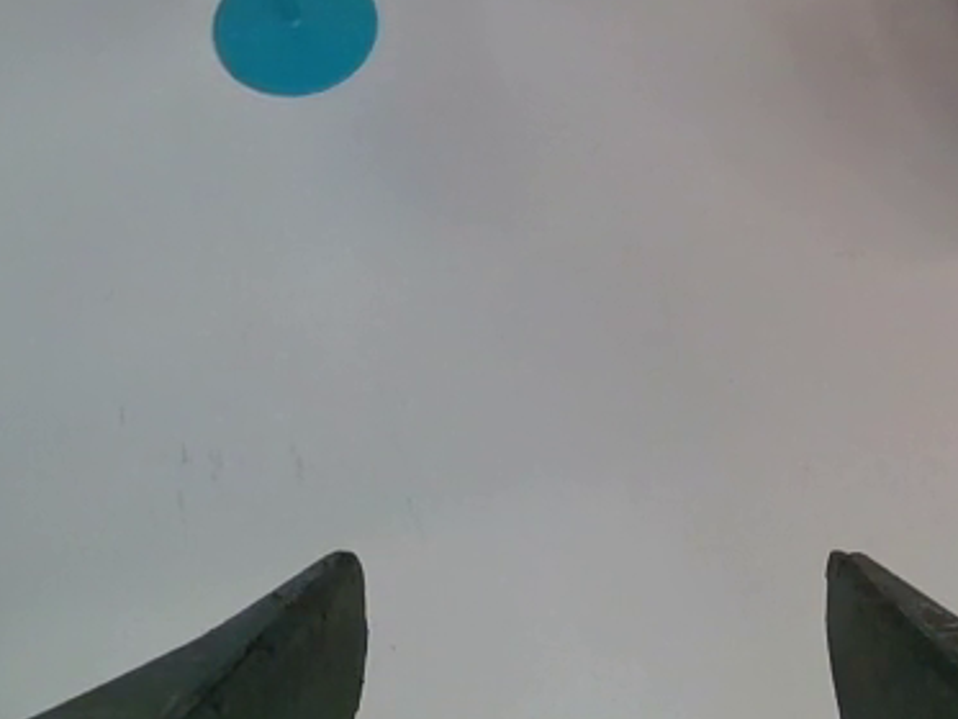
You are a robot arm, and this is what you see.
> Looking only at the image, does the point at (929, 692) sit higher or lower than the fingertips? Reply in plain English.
In the image, the point at (929, 692) appears lower than the fingertips.
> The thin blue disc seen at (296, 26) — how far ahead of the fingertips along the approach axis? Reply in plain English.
Projected onto the approach axis, the distance from the fingertips to the thin blue disc seen at (296, 26) comes to 36.1cm.
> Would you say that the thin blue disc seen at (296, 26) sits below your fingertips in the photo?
No.
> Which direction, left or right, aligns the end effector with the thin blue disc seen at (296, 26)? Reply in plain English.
To reach the thin blue disc seen at (296, 26), the hand has to go left.
